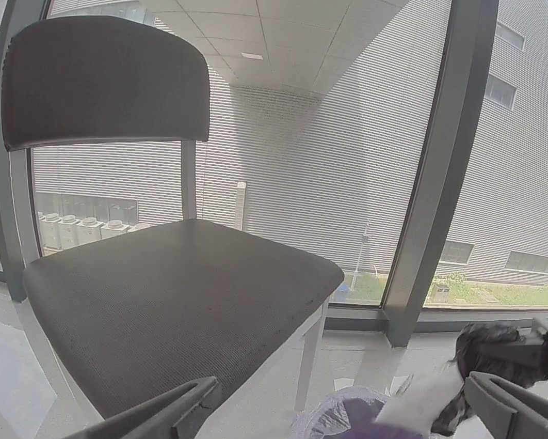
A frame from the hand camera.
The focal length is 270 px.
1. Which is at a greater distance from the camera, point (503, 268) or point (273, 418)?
Point (503, 268).
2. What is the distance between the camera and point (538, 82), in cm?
Approx. 63.3 centimeters.
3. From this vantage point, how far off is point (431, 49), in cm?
Approx. 66.5 centimeters.
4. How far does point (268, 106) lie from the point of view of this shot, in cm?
Approx. 75.4 centimeters.
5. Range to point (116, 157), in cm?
Approx. 79.9 centimeters.
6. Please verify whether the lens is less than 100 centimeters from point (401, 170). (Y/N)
Y.
